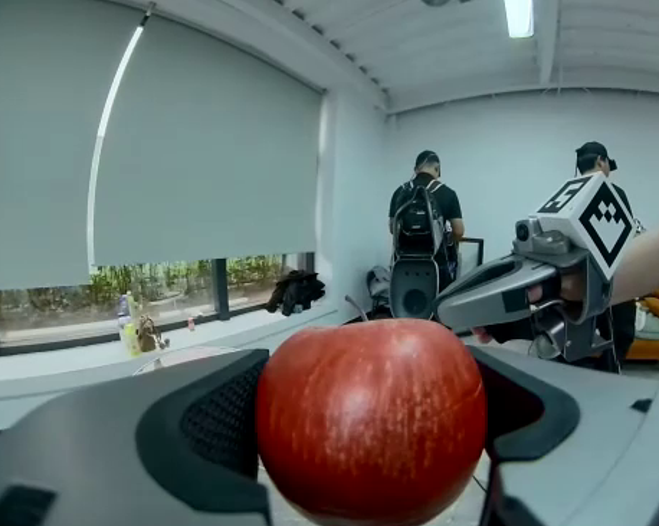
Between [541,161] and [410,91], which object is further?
[410,91]

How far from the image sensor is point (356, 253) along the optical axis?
8.513 ft

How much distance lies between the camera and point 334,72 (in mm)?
1936

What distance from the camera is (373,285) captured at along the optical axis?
8.698 feet

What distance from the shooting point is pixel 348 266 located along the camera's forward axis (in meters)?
2.514

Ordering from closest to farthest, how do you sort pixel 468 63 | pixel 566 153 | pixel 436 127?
pixel 566 153, pixel 468 63, pixel 436 127

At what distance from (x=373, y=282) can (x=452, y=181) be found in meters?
1.682

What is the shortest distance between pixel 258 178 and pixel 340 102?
1.320 m

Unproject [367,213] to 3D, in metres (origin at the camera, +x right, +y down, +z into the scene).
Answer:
(0.478, -0.639, 2.703)

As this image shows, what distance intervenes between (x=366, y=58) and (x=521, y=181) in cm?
238.3

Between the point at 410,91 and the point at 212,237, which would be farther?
the point at 410,91

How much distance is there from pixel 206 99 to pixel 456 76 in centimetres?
286.0

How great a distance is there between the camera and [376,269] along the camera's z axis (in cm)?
279.7

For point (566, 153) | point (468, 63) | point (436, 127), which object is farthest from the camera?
point (436, 127)

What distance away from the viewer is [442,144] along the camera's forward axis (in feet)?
7.869

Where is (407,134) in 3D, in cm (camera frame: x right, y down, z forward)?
(108.3, -188.2, 269.5)

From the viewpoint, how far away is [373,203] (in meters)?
2.774

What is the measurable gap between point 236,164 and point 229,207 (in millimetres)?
362

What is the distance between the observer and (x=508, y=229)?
1.991 metres

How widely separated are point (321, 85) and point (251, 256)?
211.4cm

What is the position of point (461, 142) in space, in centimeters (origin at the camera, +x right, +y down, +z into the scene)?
(165.8, -157.1, 223.1)

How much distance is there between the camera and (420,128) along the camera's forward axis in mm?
2557
